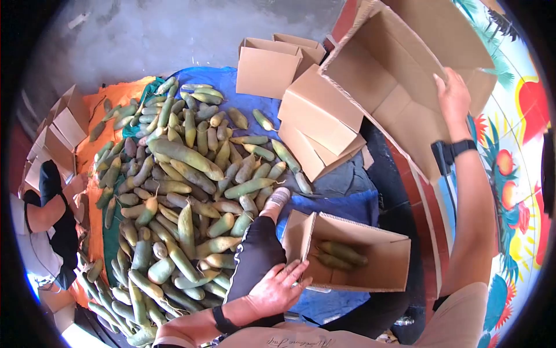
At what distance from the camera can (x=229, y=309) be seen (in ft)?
0.91

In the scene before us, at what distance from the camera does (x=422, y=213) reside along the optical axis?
1.928 feet

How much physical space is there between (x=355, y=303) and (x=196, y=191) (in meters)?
0.98

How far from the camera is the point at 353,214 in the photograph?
0.96 m

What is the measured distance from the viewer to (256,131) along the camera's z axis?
0.98 meters

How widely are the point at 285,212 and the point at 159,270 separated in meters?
0.64

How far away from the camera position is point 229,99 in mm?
1046

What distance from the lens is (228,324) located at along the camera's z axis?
24.8cm

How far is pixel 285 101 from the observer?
28.98 inches

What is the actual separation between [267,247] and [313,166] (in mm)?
562

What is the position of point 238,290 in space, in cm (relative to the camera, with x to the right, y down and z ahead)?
(-9.9, 26.1, 32.6)

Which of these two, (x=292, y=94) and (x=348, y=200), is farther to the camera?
(x=348, y=200)

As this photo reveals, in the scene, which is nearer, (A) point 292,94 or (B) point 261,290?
(B) point 261,290

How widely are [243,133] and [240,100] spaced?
0.27 m

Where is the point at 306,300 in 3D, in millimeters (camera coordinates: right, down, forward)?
(115, 604, 689)

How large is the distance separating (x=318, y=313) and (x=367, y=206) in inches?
26.67

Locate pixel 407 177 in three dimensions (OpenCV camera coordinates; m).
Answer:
(0.574, 0.017, 0.679)

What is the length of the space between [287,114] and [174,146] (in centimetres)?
52.3

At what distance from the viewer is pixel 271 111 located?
42.01 inches

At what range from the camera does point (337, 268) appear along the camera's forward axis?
648 millimetres

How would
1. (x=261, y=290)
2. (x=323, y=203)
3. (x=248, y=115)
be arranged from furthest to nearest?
(x=248, y=115) → (x=323, y=203) → (x=261, y=290)

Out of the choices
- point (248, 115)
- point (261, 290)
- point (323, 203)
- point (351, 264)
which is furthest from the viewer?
point (248, 115)

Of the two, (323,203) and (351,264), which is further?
(323,203)
